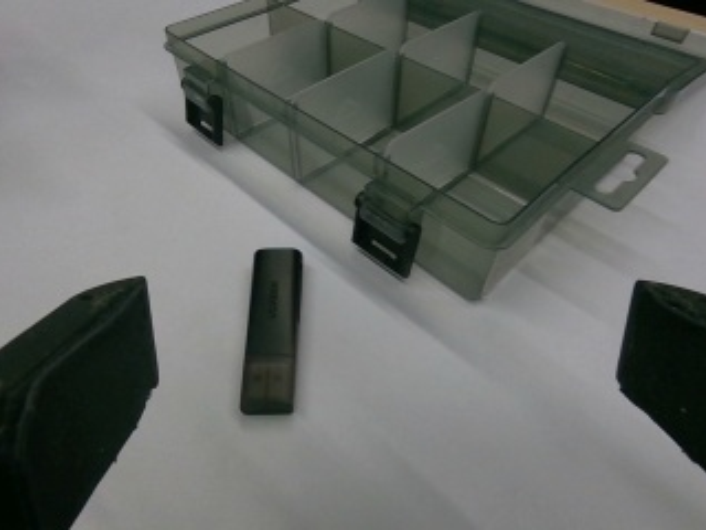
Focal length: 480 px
[request] Tell me which of the surface at (415,374) and the surface at (129,462) sits nearer to the lens.
[reply] the surface at (129,462)
[request] what depth is the surface at (585,217) at
[reply] approximately 206 mm
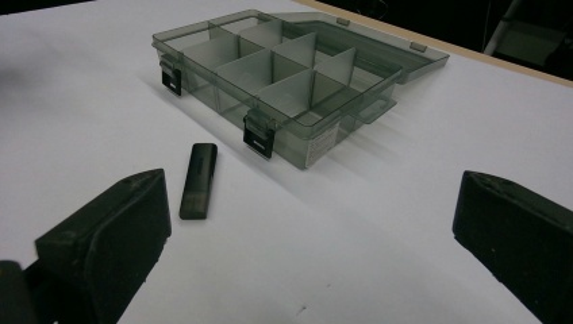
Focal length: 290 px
[request] Tell me which of the surface at (389,39) and the surface at (329,66) sits nearer to the lens.
[reply] the surface at (329,66)
[request] what depth is the surface at (443,255) at
[reply] approximately 170 mm
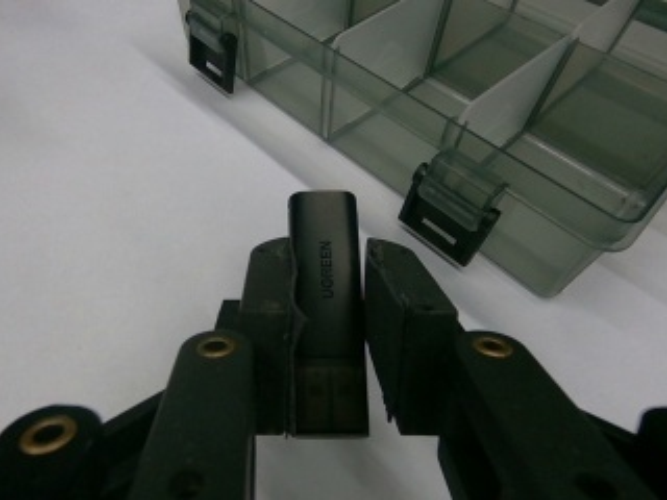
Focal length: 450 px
[request] Tell me which of the surface at (615,446) and the surface at (578,321) sits nearer to the lens.
[reply] the surface at (615,446)
[request] what depth is the surface at (146,367) at
[reply] approximately 122 mm
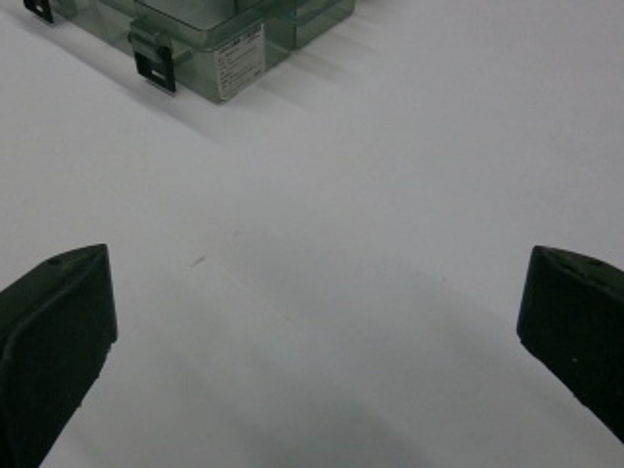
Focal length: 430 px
[request] Tell me which of the surface at (463,186) and the surface at (439,418) sits nearer to the lens.
[reply] the surface at (439,418)
[request] what depth is the surface at (301,420) at
[reply] approximately 131 mm
